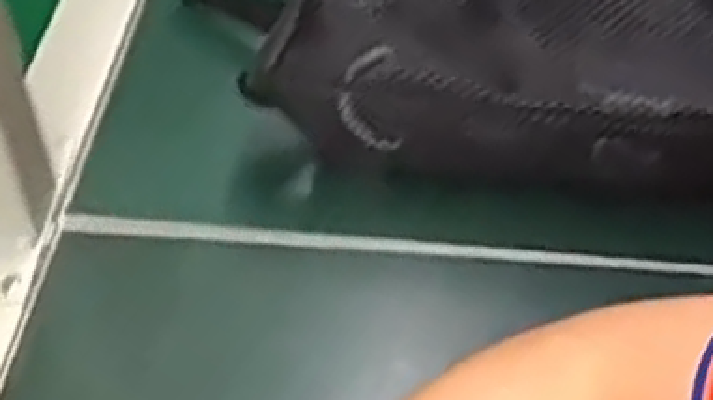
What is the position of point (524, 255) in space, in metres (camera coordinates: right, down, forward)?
(0.073, 0.024, 0.526)

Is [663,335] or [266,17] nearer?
[663,335]

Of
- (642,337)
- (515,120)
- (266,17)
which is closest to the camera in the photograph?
(642,337)

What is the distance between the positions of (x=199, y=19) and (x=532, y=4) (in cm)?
19.7

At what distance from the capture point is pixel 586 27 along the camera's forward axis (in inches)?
21.26

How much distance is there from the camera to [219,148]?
619mm

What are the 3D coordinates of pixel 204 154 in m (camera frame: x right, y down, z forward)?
(-0.075, -0.023, 0.621)

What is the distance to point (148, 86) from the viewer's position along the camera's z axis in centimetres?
64.9

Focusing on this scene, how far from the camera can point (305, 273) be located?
0.533 meters

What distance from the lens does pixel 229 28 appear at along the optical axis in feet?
2.128

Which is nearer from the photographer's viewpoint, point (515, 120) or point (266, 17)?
point (515, 120)

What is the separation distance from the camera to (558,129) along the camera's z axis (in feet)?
1.697

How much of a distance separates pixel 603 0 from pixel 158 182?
240mm

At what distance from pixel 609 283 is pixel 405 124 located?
0.114m

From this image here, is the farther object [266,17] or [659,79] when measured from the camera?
[266,17]

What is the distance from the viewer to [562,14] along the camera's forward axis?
54.2cm

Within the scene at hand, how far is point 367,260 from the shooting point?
1.742 feet

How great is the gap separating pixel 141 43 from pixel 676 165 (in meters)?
0.297

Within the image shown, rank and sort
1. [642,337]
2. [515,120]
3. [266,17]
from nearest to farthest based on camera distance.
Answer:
[642,337], [515,120], [266,17]

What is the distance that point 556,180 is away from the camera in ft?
1.766

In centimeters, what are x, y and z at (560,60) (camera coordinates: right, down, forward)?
(9.0, -6.2, 53.3)

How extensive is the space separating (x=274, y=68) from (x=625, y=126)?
153 mm
